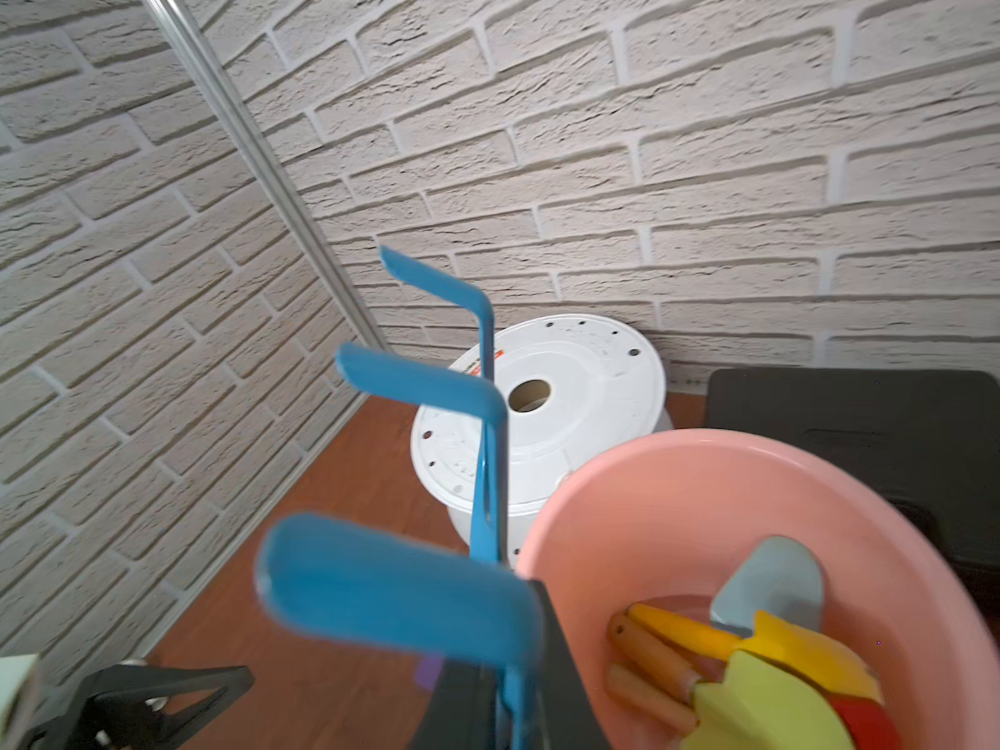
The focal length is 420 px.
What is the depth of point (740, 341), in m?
0.516
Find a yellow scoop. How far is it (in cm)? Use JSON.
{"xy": [787, 644], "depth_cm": 25.5}
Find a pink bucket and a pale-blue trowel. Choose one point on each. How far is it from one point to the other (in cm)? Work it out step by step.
Pink bucket: pixel (662, 514), depth ≈ 32.1 cm
Pale-blue trowel: pixel (774, 584), depth ≈ 29.1 cm
Difference in the image plane ≈ 7.6 cm
Depth difference = 32.1 − 29.1 = 3.0 cm
Straight-line distance = √(difference in the image plane² + depth difference²) = √(7.6² + 3.0²) = 8.2 cm
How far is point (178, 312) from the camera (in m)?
0.652
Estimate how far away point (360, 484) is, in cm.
65.0
